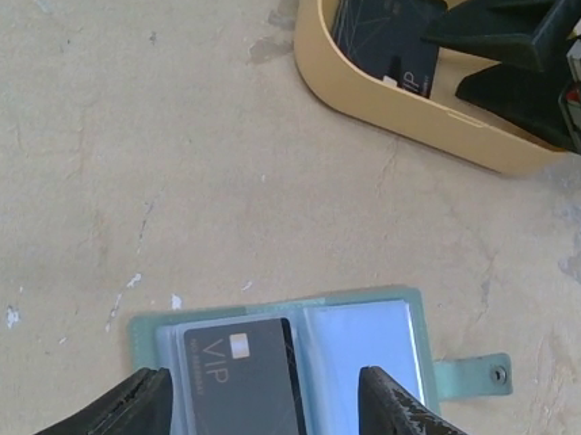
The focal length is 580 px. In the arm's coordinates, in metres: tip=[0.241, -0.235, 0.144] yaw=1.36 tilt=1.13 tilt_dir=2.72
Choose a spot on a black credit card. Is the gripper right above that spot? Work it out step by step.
Black credit card: at (249, 432)
Spot straight below the gripper: (161, 404)
Error right in the image ~ 0.037 m
Error up in the image ~ -0.012 m
Image right, in the arm's axes = (cos(yaw), sin(yaw)) = (cos(1.36), sin(1.36)) = (0.209, 0.978)
Image up, in the arm's axes = (-sin(yaw), cos(yaw)) = (-0.978, 0.209)
Move = error right * image right + error up * image up = 0.037 * (0.209, 0.978) + (-0.012) * (-0.978, 0.209) = (0.019, 0.034) m
New position = tip + move = (0.241, -0.235) + (0.019, 0.034) = (0.260, -0.201) m
Length of the move = sqrt(0.019**2 + 0.034**2) = 0.039 m
Lined up (within 0.02 m)? 0.039 >= 0.02, so no
